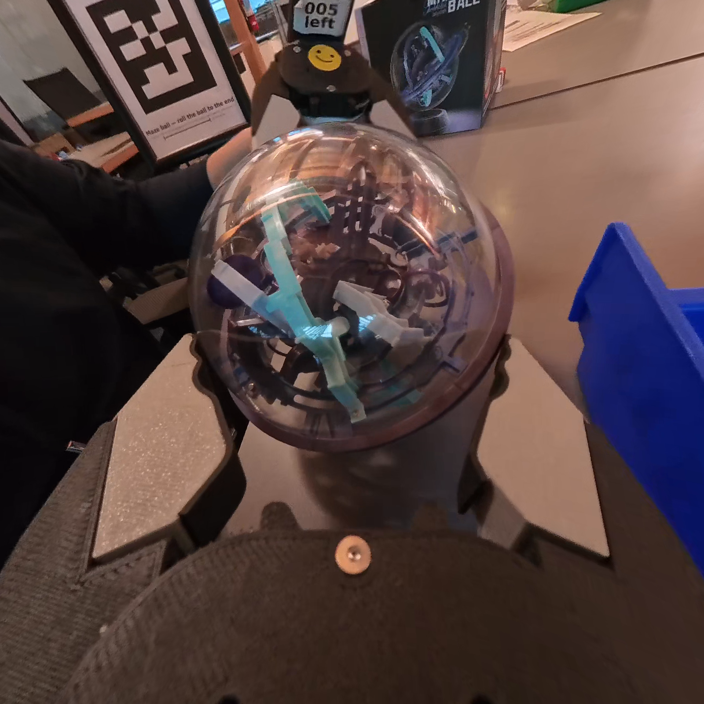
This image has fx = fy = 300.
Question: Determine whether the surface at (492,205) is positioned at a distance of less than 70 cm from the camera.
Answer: Yes.

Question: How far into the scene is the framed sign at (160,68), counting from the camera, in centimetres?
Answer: Around 55.2 cm.

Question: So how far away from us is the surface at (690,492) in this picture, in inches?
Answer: Around 3.5 in.

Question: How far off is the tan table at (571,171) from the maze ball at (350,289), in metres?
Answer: Around 0.374 m.

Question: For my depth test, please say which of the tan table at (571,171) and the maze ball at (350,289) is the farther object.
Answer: The tan table.

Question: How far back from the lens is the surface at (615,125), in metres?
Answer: Around 0.361 m.

